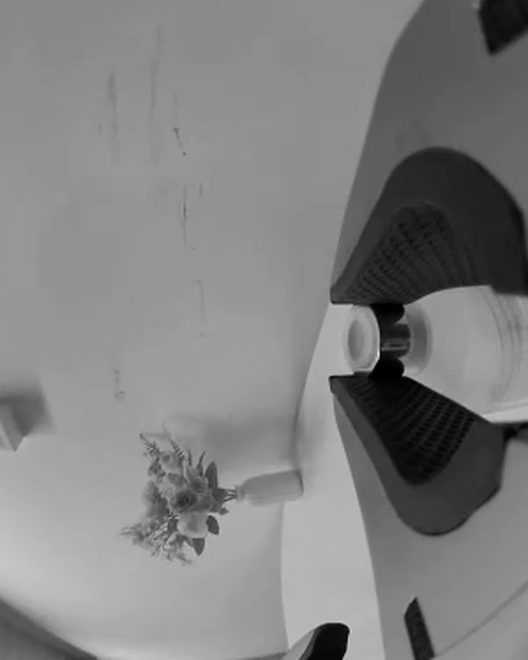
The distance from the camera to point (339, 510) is 38.7 cm.
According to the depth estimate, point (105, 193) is 31.9 cm from the camera.
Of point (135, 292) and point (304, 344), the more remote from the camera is point (304, 344).
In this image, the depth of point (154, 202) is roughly 34.6 cm.
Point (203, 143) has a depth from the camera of 34.1 cm.
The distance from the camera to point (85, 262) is 33.9 cm.
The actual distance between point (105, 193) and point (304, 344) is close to 41.1 cm.
